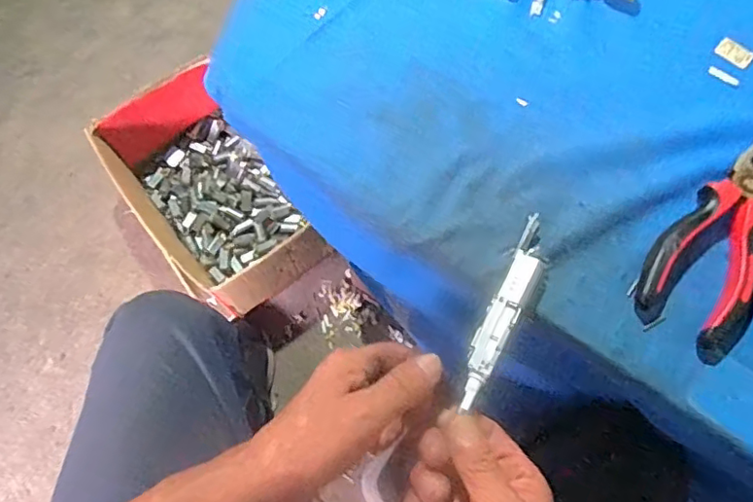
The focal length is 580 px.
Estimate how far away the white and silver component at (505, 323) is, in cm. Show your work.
Edges: (539, 238), (460, 411)
Real span ~ 12.0 cm
Span in the image = sqrt((539 - 460)**2 + (411 - 238)**2) = 190 px
Distance from the camera = focal length * real span / span in the image = 580 * 12.0 / 190 = 36.6 cm
